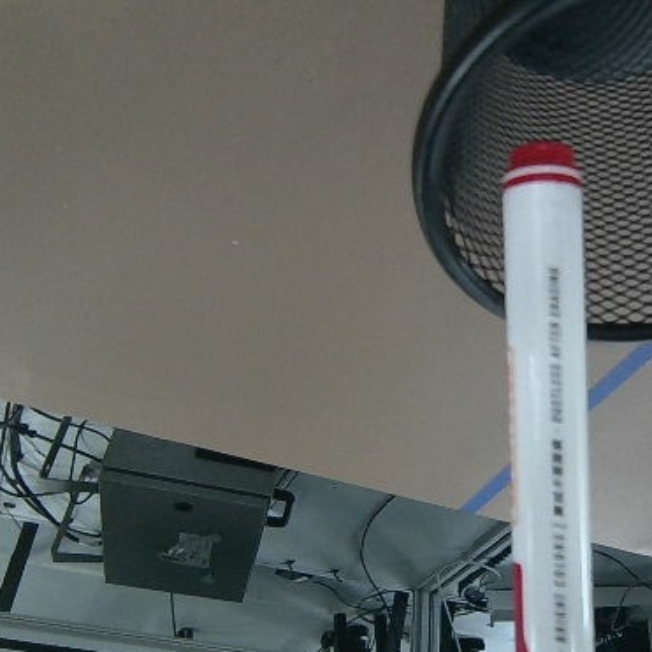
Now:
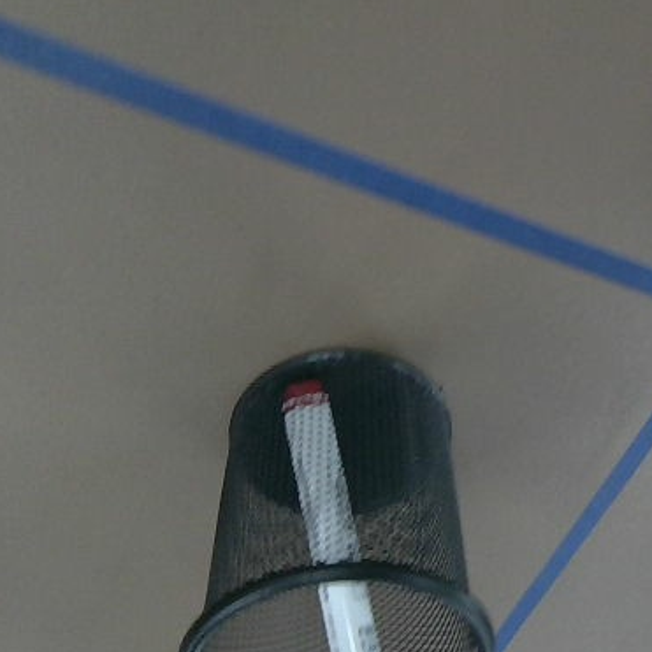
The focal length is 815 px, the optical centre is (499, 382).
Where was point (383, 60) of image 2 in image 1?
out of view
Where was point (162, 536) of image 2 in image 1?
[304, 121]
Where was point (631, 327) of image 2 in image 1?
out of view
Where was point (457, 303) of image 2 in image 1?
out of view
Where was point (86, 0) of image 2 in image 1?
out of view
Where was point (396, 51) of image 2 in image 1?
out of view
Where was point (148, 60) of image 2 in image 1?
out of view
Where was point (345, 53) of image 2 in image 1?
out of view
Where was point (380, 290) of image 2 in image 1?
out of view
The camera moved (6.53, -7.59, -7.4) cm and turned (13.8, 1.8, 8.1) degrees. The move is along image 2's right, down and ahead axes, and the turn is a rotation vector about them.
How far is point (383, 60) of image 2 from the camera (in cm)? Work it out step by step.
Match in image 1: out of view, so can't triangulate
Depth by eye ≈ 23.5 cm
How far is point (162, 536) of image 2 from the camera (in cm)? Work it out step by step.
Match in image 1: (304, 121)
Lens distortion: small
Without the rotation = (304, 121) rotated by (-13.8, -1.8, -8.1) degrees = (265, 354)
Disparity in y = 354 - 536 = -182 px
Pixels from centre = 354 - 382 = -28 px
Depth = (focal length * move down - pixels from centre * move ahead) / disparity = (815 * (-7.59) - (-28) * (-7.4)) / (-182) = (-6185.85 - 207.2) / (-182) = -6393.05 / (-182) = 35.1 cm
